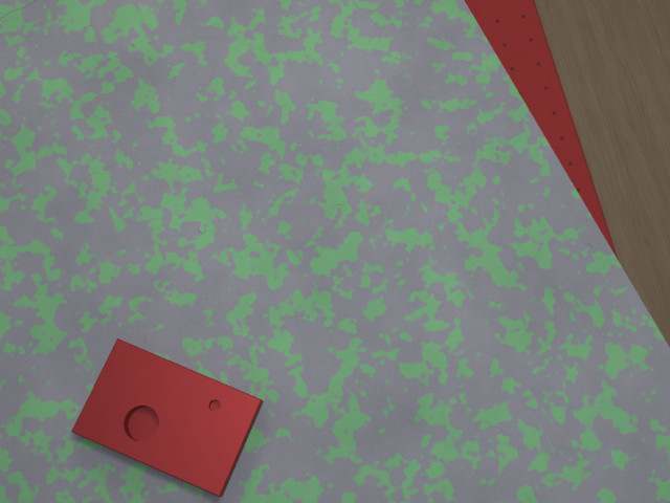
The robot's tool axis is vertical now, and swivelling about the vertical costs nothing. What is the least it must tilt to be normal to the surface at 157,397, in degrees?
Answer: Roughly 0 deg
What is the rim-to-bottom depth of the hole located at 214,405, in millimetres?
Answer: Roughly 5 mm
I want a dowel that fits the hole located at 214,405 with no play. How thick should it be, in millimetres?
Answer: Roughly 5 mm
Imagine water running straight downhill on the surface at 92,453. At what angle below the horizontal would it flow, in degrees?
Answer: Roughly 0 deg
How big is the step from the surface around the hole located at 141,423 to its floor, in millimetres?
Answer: Roughly 9 mm
